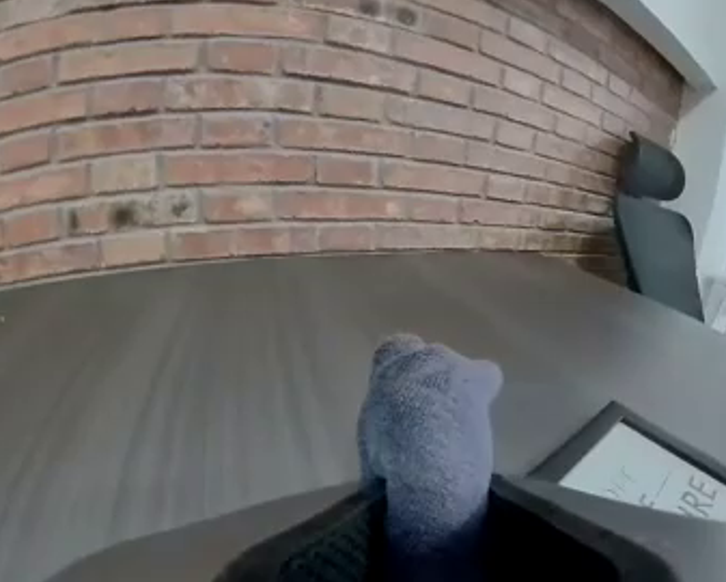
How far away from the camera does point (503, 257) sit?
66.3 cm

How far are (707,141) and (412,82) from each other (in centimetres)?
106.9

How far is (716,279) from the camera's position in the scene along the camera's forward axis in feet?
2.54

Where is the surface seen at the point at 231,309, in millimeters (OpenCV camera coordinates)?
(-152, 19, 375)

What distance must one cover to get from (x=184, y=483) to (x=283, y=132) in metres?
0.52

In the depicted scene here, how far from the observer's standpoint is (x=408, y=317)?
361 millimetres

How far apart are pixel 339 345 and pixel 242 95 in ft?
1.45

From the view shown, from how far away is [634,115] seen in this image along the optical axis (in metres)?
0.71

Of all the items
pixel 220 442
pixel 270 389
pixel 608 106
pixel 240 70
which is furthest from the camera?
pixel 608 106

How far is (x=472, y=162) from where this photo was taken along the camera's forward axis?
636 millimetres

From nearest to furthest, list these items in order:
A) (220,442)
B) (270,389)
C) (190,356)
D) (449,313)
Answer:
(220,442) < (270,389) < (190,356) < (449,313)

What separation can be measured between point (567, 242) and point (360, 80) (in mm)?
669

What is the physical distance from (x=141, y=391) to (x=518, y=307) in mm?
418

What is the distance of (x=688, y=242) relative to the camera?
73.3 cm

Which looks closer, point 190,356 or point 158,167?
point 190,356

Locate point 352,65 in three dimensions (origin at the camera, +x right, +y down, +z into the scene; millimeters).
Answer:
(-32, -386, 514)

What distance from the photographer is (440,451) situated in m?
0.07

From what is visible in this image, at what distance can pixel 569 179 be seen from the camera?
0.72 metres

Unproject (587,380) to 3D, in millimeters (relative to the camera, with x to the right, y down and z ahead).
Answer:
(197, 79, 239)

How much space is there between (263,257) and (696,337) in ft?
2.34

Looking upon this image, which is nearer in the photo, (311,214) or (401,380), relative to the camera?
(401,380)

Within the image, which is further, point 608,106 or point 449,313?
point 608,106

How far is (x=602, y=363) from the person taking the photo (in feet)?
0.87
